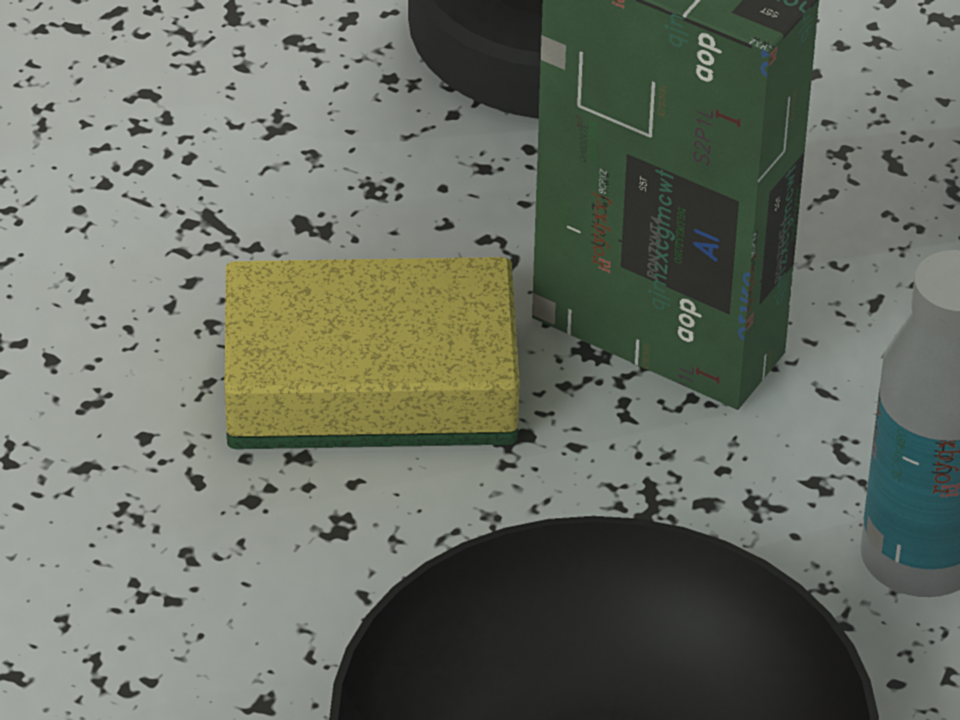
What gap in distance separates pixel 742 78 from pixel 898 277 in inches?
7.48

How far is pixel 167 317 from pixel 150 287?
1.8cm

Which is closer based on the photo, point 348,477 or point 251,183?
point 348,477

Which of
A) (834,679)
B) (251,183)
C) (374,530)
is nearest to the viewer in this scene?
(834,679)

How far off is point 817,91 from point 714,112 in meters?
0.229

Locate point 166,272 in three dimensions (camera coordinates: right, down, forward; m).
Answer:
(-0.121, -0.034, 1.589)

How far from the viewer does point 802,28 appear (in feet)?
4.706

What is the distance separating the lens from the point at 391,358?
4.959 feet

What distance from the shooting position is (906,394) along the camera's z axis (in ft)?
4.633

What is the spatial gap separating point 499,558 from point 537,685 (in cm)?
4.6

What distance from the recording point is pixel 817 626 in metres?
1.413

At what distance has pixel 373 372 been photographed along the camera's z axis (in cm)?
150.6

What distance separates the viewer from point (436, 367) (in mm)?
1509

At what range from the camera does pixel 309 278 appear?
1541 millimetres

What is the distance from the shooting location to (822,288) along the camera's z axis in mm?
1588

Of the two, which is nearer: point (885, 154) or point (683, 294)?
point (683, 294)

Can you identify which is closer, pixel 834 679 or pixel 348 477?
pixel 834 679

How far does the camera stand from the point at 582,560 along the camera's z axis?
1444 mm

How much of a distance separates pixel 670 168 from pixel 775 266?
6.2 centimetres

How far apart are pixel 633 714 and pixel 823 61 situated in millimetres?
363

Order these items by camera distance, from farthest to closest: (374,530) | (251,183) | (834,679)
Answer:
(251,183) > (374,530) > (834,679)

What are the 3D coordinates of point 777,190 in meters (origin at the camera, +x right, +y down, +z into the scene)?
(0.107, -0.061, 1.480)

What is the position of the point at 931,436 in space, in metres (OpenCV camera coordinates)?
(0.156, 0.026, 1.418)
